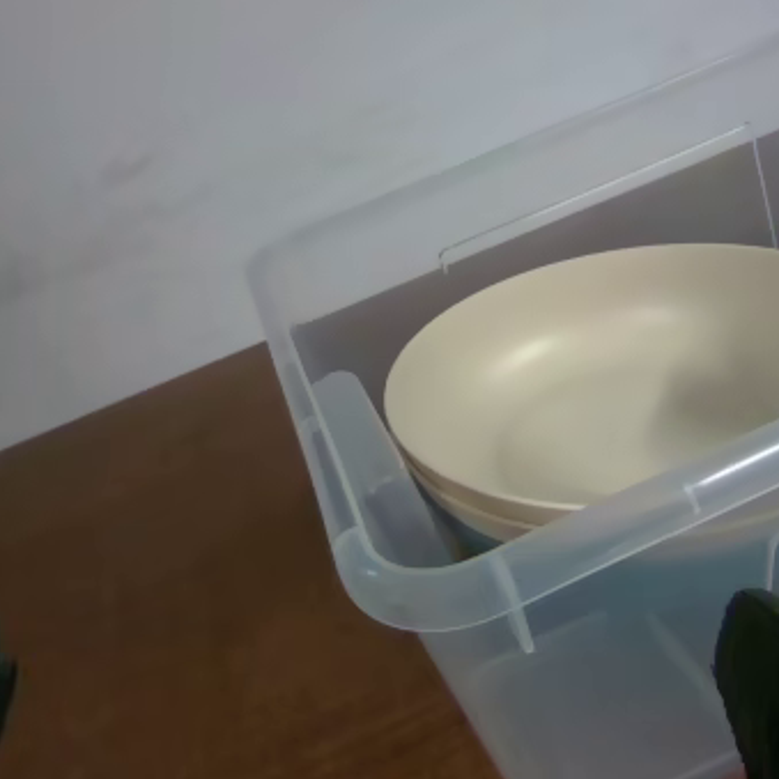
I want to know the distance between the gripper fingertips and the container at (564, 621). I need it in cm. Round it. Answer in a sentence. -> The container at (564, 621) lies roughly 11 cm from the fingertips.
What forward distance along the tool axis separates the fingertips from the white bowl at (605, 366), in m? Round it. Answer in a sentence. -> In the pointing direction, the distance still to close between the jaws and the white bowl at (605, 366) is 0.27 m.
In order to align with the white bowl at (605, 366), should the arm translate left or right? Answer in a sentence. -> Relative to my fingers, the white bowl at (605, 366) is on my right.
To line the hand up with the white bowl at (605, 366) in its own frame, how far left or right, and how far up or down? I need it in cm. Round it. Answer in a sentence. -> The sideways and vertical offset from the gripper's axis to the white bowl at (605, 366) is 12 cm to the right and 9 cm down.
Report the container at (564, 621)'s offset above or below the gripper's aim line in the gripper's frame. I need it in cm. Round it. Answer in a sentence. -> For the arm to point straight at the container at (564, 621), its up/down shift in the tool frame is 7 cm down.
